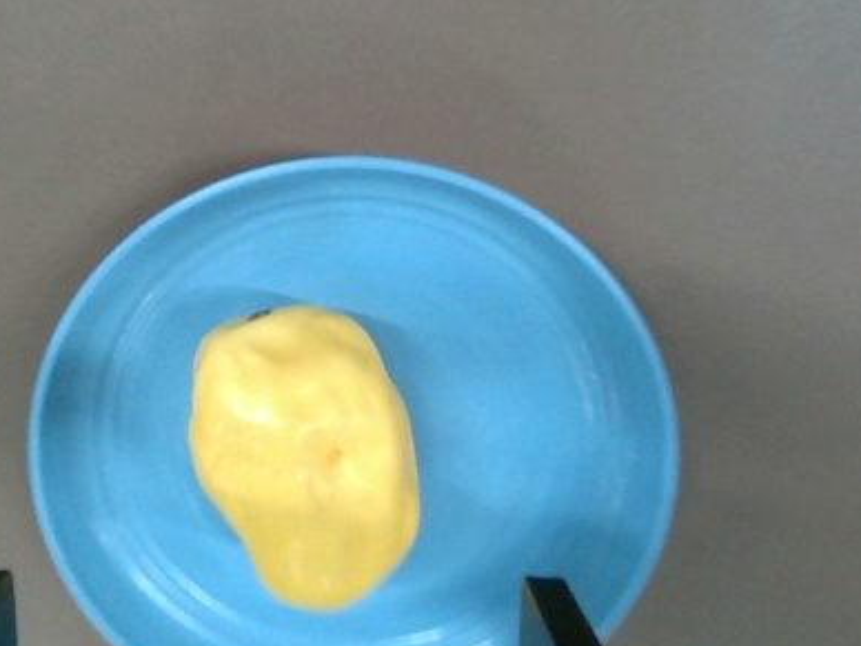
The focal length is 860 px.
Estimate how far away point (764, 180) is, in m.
0.261
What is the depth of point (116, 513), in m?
0.285
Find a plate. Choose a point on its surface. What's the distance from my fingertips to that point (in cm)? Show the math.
Where the fingertips would meet: at (275, 596), depth ≈ 16.4 cm
Plate: at (520, 356), depth ≈ 26.8 cm
Ahead = object depth - fingertip depth = 26.8 - 16.4 = 10.4 cm
Right of the fingertips ≈ 7.0 cm
Down from the fingertips ≈ -3.7 cm
Total distance = sqrt(ahead^2 + right^2 + down^2) = sqrt(10.4^2 + 7.0^2 + (-3.7)^2) = 13.1 cm
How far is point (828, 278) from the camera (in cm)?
26.8
